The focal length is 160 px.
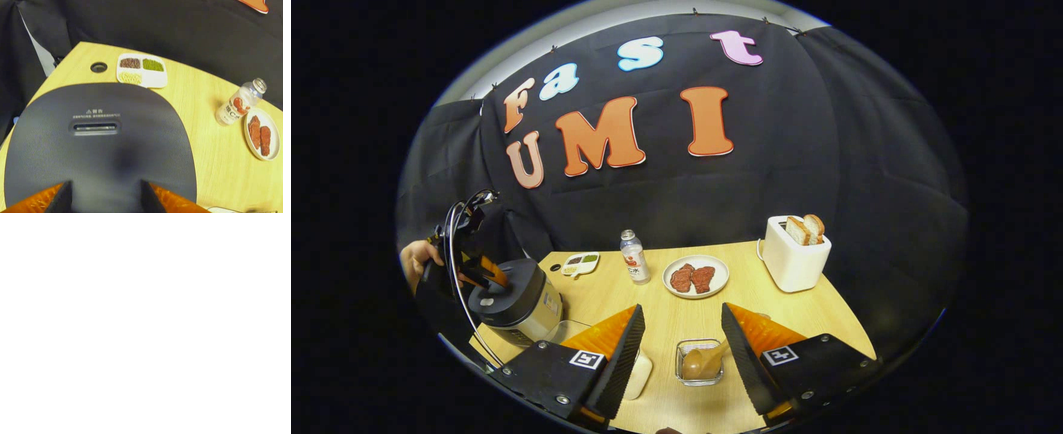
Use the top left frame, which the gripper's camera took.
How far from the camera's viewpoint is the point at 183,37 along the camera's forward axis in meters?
0.52

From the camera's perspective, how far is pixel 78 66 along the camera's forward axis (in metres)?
0.50

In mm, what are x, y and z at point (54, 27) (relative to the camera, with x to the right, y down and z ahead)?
(-422, -498, 653)

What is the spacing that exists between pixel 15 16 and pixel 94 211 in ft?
3.00

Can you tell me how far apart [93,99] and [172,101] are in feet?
0.97

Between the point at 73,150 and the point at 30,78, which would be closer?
the point at 73,150

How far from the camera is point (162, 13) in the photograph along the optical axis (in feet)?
1.50

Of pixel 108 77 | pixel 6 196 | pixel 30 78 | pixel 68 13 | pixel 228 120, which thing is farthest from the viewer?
pixel 30 78

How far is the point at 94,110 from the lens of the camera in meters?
0.22

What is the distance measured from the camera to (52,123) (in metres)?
0.19

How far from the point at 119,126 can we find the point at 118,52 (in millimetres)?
466

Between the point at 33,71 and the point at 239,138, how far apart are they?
1.10 m

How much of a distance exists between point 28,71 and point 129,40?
2.098 feet

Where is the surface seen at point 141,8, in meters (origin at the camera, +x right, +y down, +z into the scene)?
(0.022, -0.387, 0.460)

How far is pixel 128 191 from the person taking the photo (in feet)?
0.51

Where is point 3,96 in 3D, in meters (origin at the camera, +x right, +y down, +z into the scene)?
(-0.726, -0.087, 0.619)

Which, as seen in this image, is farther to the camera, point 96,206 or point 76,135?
point 76,135

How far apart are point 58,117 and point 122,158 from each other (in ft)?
0.37

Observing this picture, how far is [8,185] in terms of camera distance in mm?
122

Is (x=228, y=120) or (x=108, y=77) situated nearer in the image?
(x=228, y=120)

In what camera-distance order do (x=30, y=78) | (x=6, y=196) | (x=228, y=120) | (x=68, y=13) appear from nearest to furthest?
(x=6, y=196)
(x=228, y=120)
(x=68, y=13)
(x=30, y=78)

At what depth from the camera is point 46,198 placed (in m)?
0.10

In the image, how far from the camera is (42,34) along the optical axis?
0.68 m
